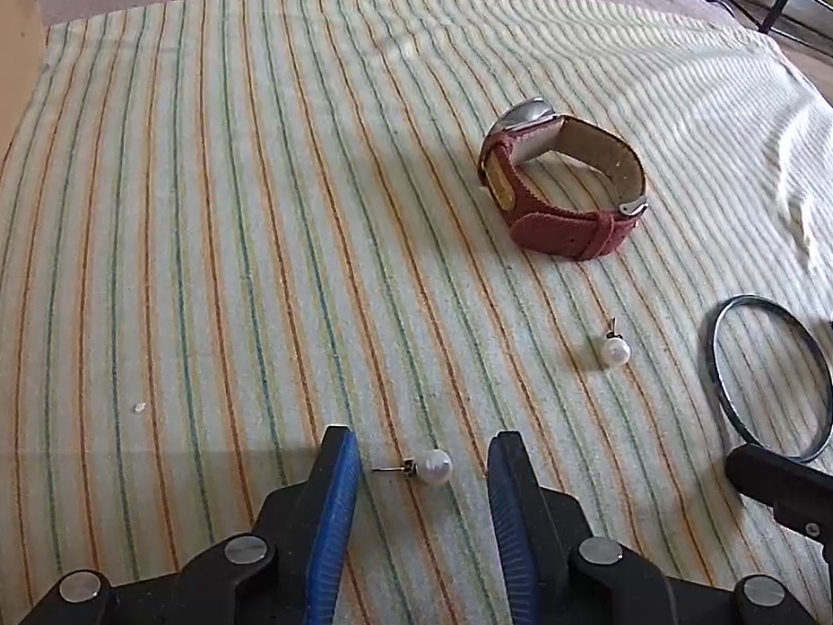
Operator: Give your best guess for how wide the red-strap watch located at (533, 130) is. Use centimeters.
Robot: 5.6 centimeters.
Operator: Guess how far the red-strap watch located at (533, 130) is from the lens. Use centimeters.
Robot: 18.3 centimeters.
